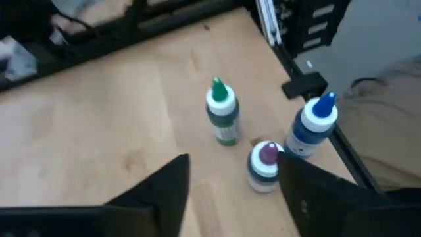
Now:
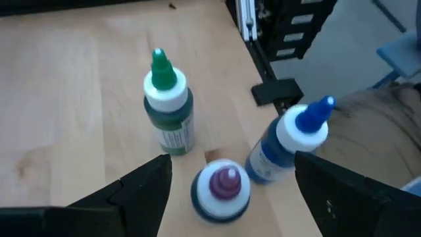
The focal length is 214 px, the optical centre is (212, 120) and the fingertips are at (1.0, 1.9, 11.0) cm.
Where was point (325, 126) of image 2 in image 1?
[334, 110]
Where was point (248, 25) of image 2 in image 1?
[272, 32]
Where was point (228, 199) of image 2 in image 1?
[272, 163]
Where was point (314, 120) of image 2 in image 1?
[325, 108]
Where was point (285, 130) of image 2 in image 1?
[306, 117]
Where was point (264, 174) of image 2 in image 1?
[298, 152]
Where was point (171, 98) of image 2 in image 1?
[226, 105]
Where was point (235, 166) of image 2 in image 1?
[274, 144]
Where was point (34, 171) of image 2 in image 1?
[135, 166]
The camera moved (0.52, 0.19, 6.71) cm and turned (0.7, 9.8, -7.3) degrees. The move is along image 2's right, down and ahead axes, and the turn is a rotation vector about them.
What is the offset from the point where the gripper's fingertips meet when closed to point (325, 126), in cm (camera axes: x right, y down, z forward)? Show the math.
In image 1: (334, 110)
Lens distortion: small
Corrected for the turn = (334, 110) rotated by (-0.7, -9.8, 7.3) degrees = (290, 125)
Disparity in x = 290 - 325 = -35 px
Pixels from centre = 290 - 212 = 78 px
Depth = (focal length × move right - pixels from centre × move ahead) / disparity = (214 × 0.52 - 78 × 6.71) / (-35) = (111.28 - 523.38) / (-35) = -412.1 / (-35) = 11.8 cm
Right of the camera = (x - centre x) × depth / focal length = (325 - 212) × 11.8 / 214 = 6.2 cm
Down from the camera = (y - centre y) × depth / focal length = (126 - 120) × 11.8 / 214 = 0.3 cm
From the fingertips = (right, down, depth) - fingertips = (6.2, 0.3, 11.8) - (1.0, 1.9, 11.0) = (5.2, -1.6, 0.8) cm
Would closing now pinch that exact spot? no
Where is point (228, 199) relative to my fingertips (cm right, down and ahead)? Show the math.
In image 1: (272, 163)
Lens distortion: small
Corrected for the turn = (272, 163) rotated by (-0.7, -9.8, 7.3) degrees = (228, 169)
Disparity in y = 169 - 199 = -30 px
Pixels from centre = 169 - 120 = 49 px
Depth = (focal length × move down - pixels from centre × move ahead) / disparity = (214 × 0.19 - 49 × 6.71) / (-30) = (40.66 - 328.79) / (-30) = -288.13 / (-30) = 9.6 cm
Right of the camera = (x - centre x) × depth / focal length = (228 - 212) × 9.6 / 214 = 0.7 cm
Down from the camera = (y - centre y) × depth / focal length = (199 - 120) × 9.6 / 214 = 3.5 cm
From the fingertips = (right, down, depth) - fingertips = (0.7, 3.5, 9.6) - (1.0, 1.9, 11.0) = (-0.3, 1.6, -1.4) cm
Would closing now pinch that exact spot? maybe
